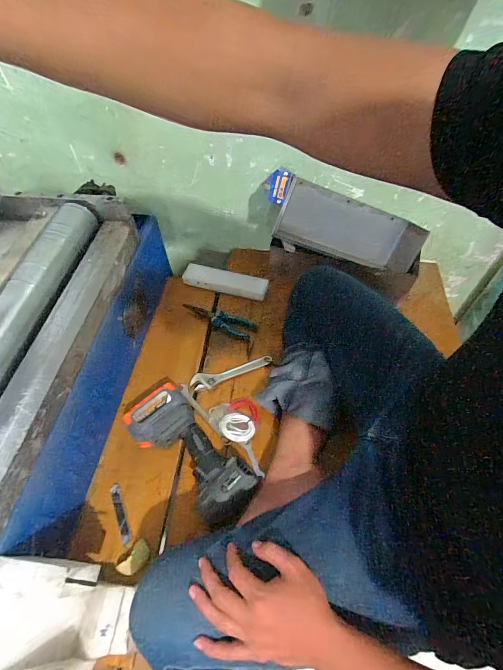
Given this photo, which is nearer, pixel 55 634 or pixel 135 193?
pixel 55 634

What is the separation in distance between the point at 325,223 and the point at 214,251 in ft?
1.236

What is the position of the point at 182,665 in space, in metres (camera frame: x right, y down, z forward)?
(-0.082, 0.393, 0.410)

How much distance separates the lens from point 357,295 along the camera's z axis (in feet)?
2.377

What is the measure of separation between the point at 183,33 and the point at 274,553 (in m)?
0.517

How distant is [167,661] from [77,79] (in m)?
0.615

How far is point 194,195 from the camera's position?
930 mm

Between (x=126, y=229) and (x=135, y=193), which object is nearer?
(x=126, y=229)

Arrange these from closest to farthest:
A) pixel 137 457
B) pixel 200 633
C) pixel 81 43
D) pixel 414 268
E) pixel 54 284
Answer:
1. pixel 81 43
2. pixel 200 633
3. pixel 54 284
4. pixel 137 457
5. pixel 414 268

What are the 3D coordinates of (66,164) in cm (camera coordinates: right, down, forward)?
(-47.4, -43.7, 88.1)

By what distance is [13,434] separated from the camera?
46.3cm

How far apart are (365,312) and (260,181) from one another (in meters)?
0.416

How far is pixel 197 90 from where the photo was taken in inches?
11.28

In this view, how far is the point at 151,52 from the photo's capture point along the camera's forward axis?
0.267m

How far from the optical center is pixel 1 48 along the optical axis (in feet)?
0.879

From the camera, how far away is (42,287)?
57.7 centimetres

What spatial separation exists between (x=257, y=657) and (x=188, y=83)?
56.6 cm

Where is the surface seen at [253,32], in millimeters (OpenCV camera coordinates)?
(1, -224, 255)

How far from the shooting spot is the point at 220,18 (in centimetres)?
25.5

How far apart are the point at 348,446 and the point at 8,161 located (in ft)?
3.504

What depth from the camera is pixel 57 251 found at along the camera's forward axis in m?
0.625

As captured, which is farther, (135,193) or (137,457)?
(135,193)

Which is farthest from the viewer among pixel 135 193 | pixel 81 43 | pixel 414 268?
pixel 135 193
